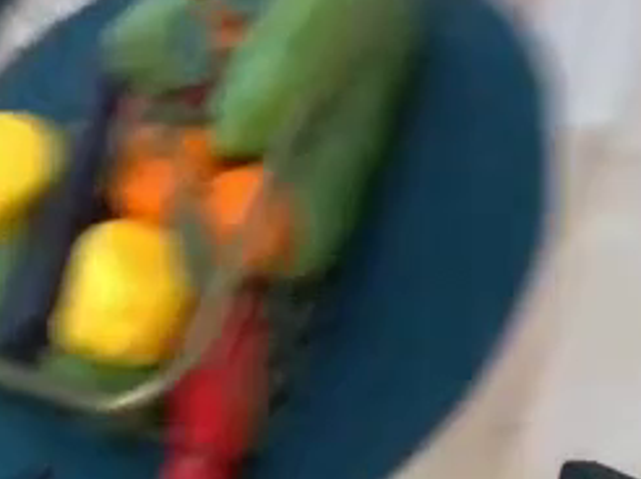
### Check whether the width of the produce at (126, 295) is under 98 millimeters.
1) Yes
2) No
1) Yes

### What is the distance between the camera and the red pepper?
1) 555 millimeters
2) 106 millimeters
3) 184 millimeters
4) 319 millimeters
4) 319 millimeters

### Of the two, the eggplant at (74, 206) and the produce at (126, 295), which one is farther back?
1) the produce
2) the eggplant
2) the eggplant

